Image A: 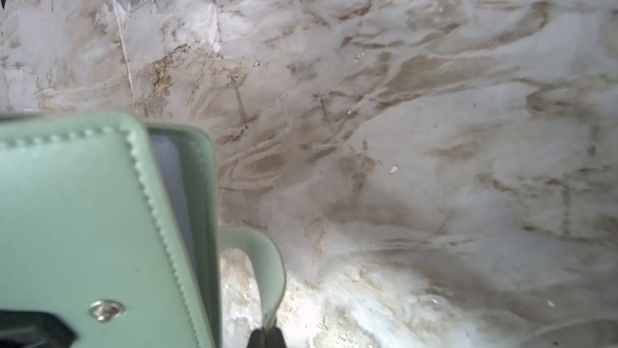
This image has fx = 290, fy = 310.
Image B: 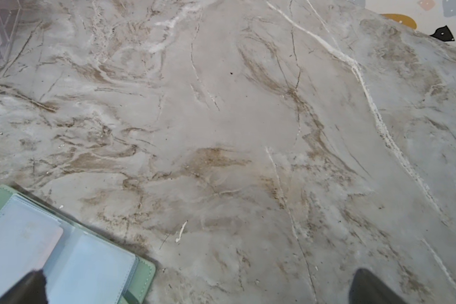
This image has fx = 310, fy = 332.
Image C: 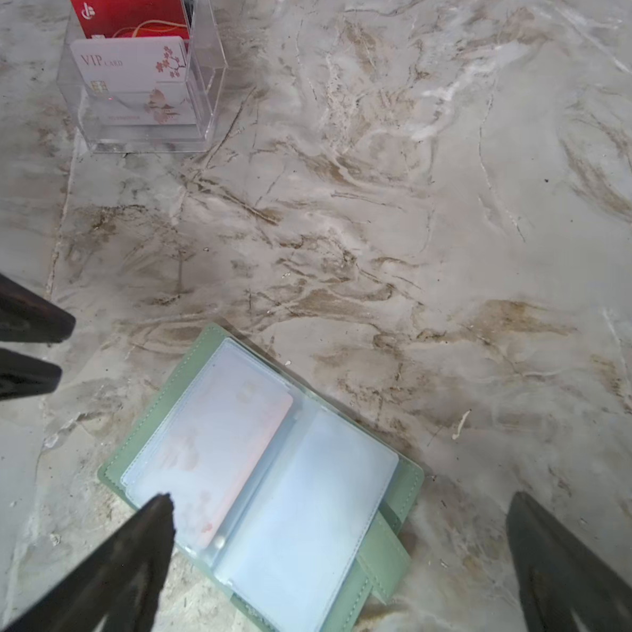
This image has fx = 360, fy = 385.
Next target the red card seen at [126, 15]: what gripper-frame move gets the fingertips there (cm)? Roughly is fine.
left by 16, up by 15, forward by 28
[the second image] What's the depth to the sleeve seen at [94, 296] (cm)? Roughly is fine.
23
